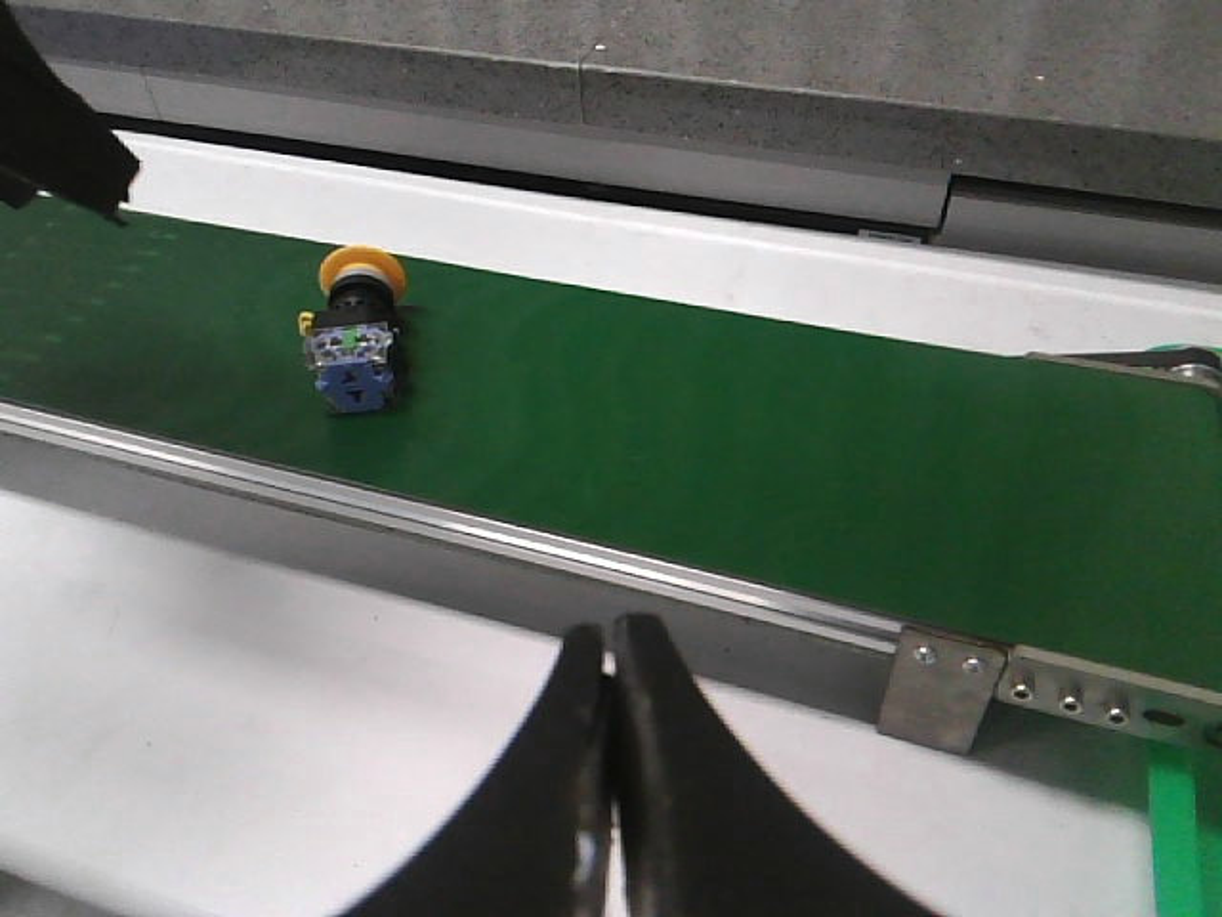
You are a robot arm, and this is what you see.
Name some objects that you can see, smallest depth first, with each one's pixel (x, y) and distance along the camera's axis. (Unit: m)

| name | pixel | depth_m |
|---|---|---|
| metal bracket | [1146, 707] | 0.294 |
| green conveyor belt | [1184, 786] | 0.300 |
| green strap | [1171, 782] | 0.302 |
| metal bracket | [940, 688] | 0.324 |
| green conveyor belt | [1077, 511] | 0.341 |
| blue motor with orange wheel | [354, 344] | 0.375 |
| metal bracket | [1194, 365] | 0.394 |

